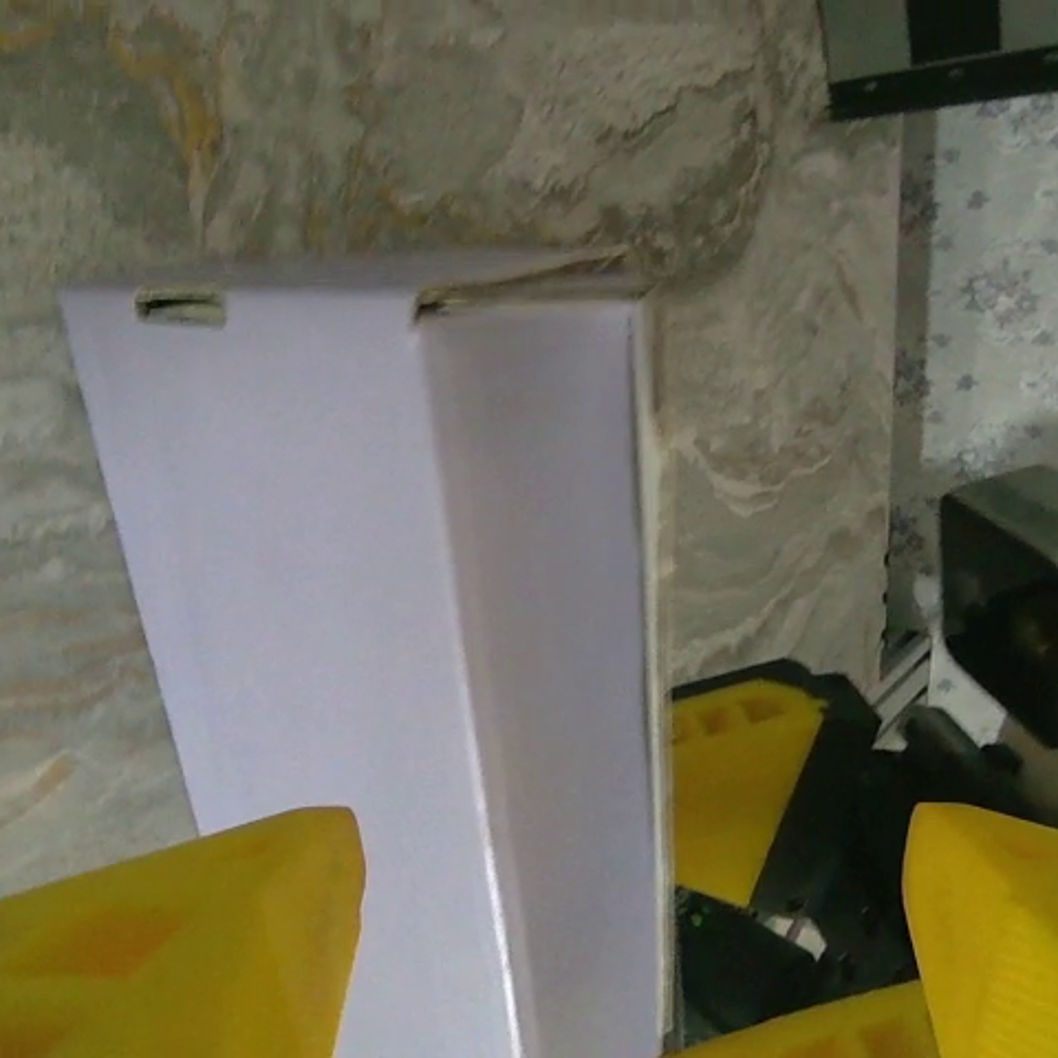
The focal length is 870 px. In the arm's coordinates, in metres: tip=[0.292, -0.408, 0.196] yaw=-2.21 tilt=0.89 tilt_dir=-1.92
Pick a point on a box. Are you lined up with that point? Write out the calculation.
Box: at (472, 516)
Going straight down, the gripper lands at: (66, 572)
Gap right in the image: about 0.010 m
Gap up in the image: about 0.031 m
Image right, in the arm's axes = (cos(yaw), sin(yaw)) = (cos(-2.21), sin(-2.21)) = (-0.597, -0.803)
Image up, in the arm's axes = (-sin(yaw), cos(yaw)) = (0.803, -0.597)
Move = gap right * image right + gap up * image up = 0.010 * (-0.597, -0.803) + 0.031 * (0.803, -0.597) = (0.019, -0.027) m
New position = tip + move = (0.292, -0.408) + (0.019, -0.027) = (0.311, -0.435) m
Distance to move = sqrt(0.019^2 + (-0.027)^2) = 0.033 m
Lined up (within 0.02 m)? 0.033 >= 0.02, so no
